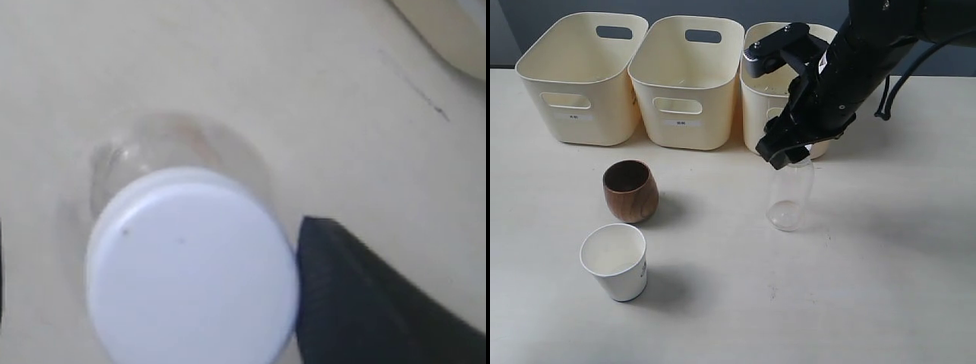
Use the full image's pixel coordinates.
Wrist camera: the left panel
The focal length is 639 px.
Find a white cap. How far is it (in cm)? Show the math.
Pixel: (192, 298)
Endpoints: (86, 283), (298, 283)
Apparent span = 298 − 86 = 212 px
Physical span ≈ 3.8 cm
Depth = focal length × physical span ÷ apparent span = 639 × 3.8 ÷ 212 = 11.5 cm
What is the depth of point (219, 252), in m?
0.114
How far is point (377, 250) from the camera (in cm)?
27.5
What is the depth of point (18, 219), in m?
0.267
